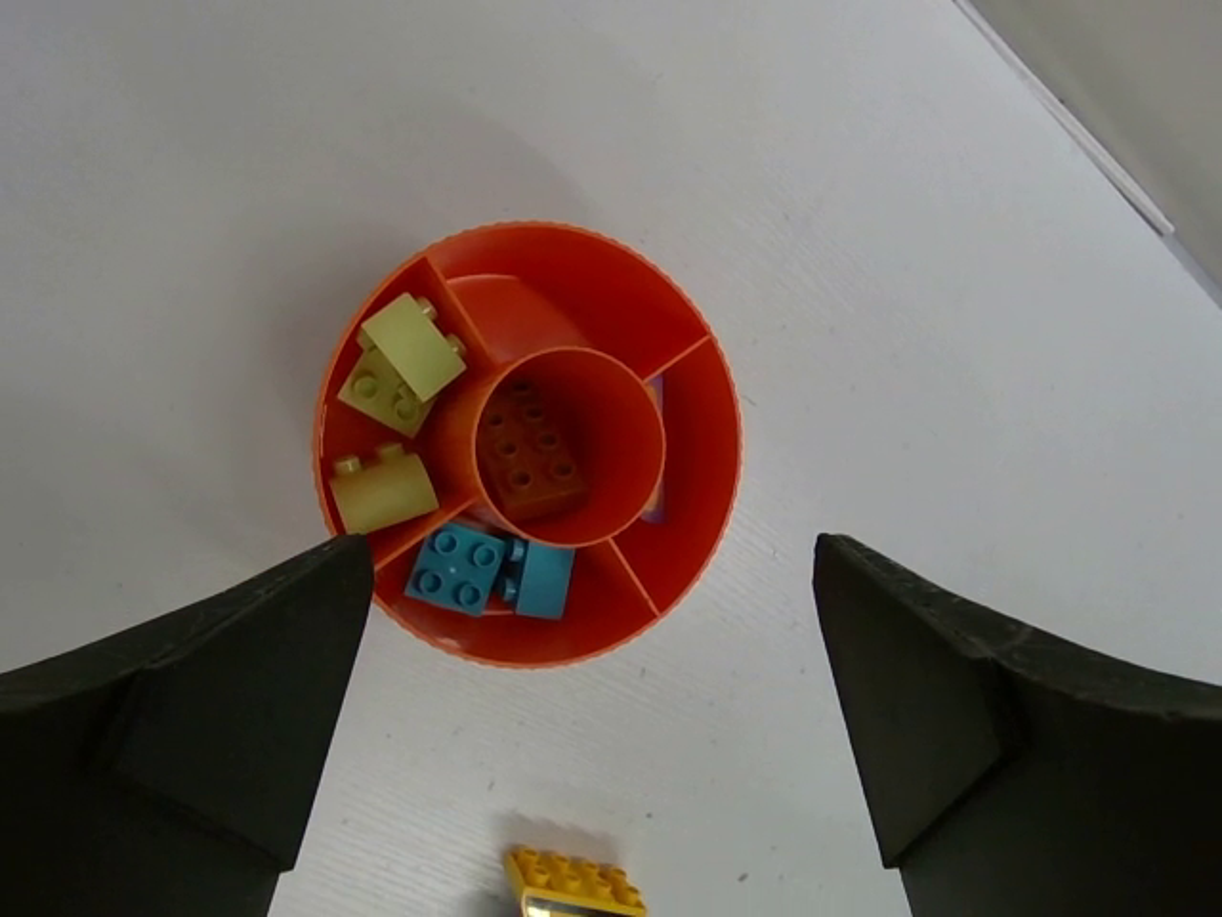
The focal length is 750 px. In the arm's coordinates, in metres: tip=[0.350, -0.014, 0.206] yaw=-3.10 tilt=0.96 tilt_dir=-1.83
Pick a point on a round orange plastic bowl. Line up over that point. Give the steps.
Round orange plastic bowl: pixel (554, 304)
Where the gripper would land: (492, 526)
Gap right in the image: about 0.045 m
Gap up in the image: about 0.087 m
Image right, in the arm's axes = (cos(yaw), sin(yaw)) = (cos(-3.10), sin(-3.10)) = (-0.999, -0.042)
Image up, in the arm's axes = (-sin(yaw), cos(yaw)) = (0.042, -0.999)
Move = gap right * image right + gap up * image up = 0.045 * (-0.999, -0.042) + 0.087 * (0.042, -0.999) = (-0.041, -0.089) m
Target = tip + move = (0.350, -0.014) + (-0.041, -0.089) = (0.309, -0.103) m
Distance to move = sqrt((-0.041)^2 + (-0.089)^2) = 0.098 m
Lined up before the move (within 0.02 m)? 0.098 >= 0.02, so no
